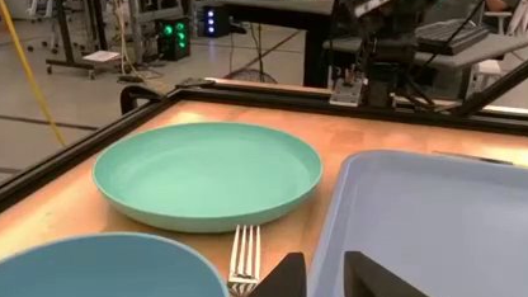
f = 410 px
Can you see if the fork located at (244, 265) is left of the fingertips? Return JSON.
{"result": true}

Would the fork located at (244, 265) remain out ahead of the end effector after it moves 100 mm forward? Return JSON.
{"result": true}

